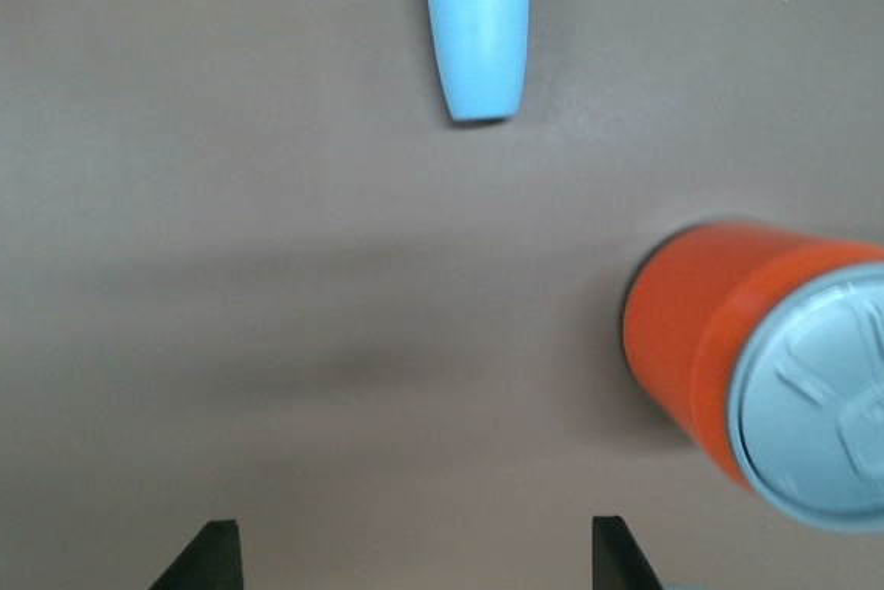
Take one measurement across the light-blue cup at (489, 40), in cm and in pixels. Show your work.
Physical size ≈ 7.0 cm
Edges: (435, 40), (527, 40)
Apparent size = 527 - 435 = 92 px
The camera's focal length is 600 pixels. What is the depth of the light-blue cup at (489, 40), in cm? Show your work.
Distance = focal length × physical size / apparent size = 600 × 7.0 / 92 = 45.7 cm
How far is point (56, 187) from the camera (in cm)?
51.8
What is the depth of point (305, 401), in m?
0.56
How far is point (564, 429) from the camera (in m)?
0.56
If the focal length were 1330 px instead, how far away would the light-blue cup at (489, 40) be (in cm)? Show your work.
Distance = focal length × physical size / apparent size = 1330 × 7.0 / 92 = 101.2 cm
